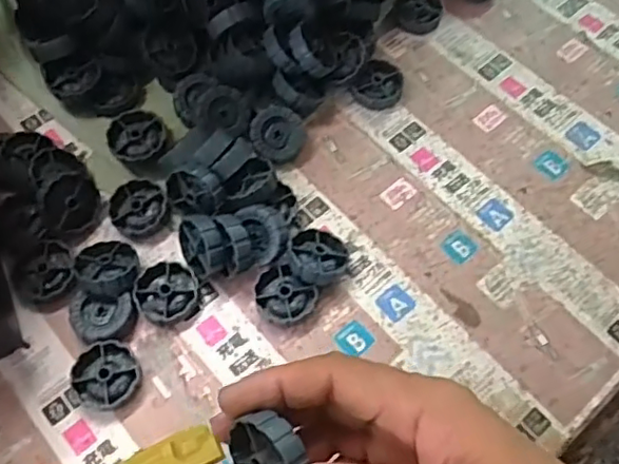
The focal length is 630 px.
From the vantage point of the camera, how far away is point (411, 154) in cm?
44.9

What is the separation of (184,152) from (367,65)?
0.154 meters

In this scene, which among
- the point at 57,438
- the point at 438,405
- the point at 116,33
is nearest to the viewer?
the point at 438,405

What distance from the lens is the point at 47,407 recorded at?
36.7cm

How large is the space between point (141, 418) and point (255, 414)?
134 mm

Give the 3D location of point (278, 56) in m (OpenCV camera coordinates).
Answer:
(-0.021, -0.121, 0.434)

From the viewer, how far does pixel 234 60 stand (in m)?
0.440

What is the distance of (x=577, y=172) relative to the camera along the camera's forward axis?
1.441 ft

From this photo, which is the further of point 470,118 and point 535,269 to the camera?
point 470,118

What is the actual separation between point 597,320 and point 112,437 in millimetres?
301

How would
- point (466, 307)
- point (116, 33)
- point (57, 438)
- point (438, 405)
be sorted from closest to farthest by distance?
point (438, 405) < point (57, 438) < point (466, 307) < point (116, 33)

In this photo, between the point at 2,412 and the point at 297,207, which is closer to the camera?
the point at 2,412

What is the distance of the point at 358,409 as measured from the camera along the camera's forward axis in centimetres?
25.3

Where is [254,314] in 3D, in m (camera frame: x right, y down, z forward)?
(-0.034, 0.052, 0.395)

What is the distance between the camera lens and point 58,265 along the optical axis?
15.73 inches

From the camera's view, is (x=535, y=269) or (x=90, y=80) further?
(x=90, y=80)

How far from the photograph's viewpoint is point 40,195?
39.5 centimetres

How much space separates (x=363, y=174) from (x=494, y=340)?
14.2 cm

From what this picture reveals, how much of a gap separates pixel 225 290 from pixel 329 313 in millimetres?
68

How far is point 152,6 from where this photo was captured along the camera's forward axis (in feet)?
1.448

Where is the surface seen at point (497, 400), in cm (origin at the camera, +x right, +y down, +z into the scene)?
(11.0, 9.9, 37.1)

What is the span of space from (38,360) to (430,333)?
240mm

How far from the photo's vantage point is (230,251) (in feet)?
1.262
